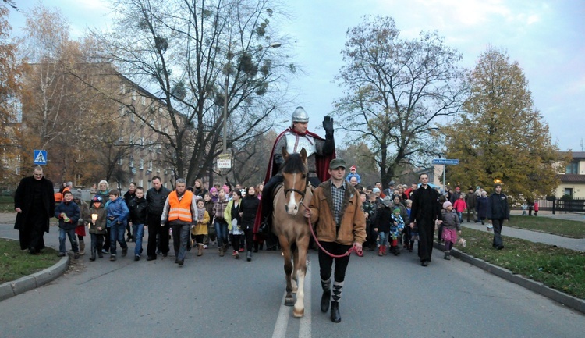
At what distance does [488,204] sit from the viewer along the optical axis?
13320 mm

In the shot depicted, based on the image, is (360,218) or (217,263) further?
(217,263)

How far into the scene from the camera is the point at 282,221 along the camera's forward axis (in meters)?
6.59

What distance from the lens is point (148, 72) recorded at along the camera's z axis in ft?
85.8

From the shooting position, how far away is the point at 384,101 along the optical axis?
36656 millimetres

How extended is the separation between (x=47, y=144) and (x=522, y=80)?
33983mm

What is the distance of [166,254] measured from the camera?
1209 centimetres

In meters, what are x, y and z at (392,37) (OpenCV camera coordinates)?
(7.48, -9.83, 36.50)

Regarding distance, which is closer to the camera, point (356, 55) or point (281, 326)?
point (281, 326)

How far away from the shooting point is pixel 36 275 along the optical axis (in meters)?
8.11

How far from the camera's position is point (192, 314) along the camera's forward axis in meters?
6.16

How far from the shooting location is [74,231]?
36.4 feet

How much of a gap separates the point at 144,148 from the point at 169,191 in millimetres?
17780

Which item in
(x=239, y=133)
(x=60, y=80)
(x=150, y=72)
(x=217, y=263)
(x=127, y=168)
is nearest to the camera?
(x=217, y=263)

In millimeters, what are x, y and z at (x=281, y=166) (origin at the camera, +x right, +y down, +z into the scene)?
(-160, -33, 6922)

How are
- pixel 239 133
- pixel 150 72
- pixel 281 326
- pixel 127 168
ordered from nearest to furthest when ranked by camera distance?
pixel 281 326, pixel 150 72, pixel 239 133, pixel 127 168

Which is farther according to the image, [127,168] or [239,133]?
[127,168]

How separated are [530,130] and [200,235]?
24.6 metres

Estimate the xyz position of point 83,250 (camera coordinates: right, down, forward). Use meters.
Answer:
(-5.20, 2.02, 12.19)

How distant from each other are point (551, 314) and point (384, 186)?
31768 millimetres

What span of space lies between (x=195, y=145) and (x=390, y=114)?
14778mm

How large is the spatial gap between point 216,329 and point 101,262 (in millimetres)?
6468

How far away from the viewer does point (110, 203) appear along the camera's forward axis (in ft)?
37.9
